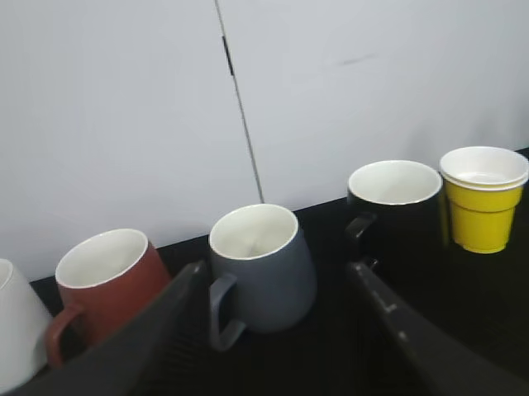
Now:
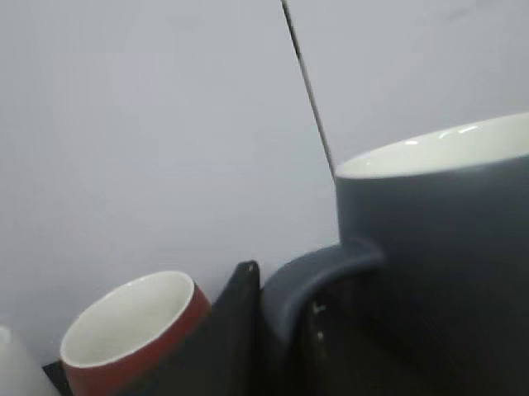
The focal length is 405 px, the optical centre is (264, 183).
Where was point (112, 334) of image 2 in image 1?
[89, 268]
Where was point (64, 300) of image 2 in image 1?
[41, 237]
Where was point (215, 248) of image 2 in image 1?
[166, 206]
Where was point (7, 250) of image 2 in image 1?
out of view
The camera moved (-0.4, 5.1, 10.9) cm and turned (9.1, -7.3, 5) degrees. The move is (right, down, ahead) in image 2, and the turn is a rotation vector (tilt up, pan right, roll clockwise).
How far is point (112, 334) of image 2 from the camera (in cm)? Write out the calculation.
In image 1: (89, 268)
Lens distortion: small
Without the rotation = (89, 268) rotated by (-9.1, 7.3, -5) degrees = (151, 346)
Parallax in x = 151 - 112 = 39 px
Pixels from centre = 151 - 264 = -113 px
Depth = (focal length · move right - pixels from centre · move ahead) / parallax = (405 · (-0.4) - (-113) · 10.9) / 39 = (-162 - (-1231.7)) / 39 = 1069.7 / 39 = 27.4 cm
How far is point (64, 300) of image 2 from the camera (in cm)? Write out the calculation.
In image 1: (41, 237)
Lens distortion: small
Without the rotation = (41, 237) rotated by (-9.1, 7.3, -5) degrees = (105, 316)
Parallax in x = 105 - 64 = 41 px
Pixels from centre = 105 - 264 = -159 px
Depth = (focal length · move right - pixels from centre · move ahead) / parallax = (405 · (-0.4) - (-159) · 10.9) / 41 = (-162 - (-1733.1)) / 41 = 1571.1 / 41 = 38.3 cm
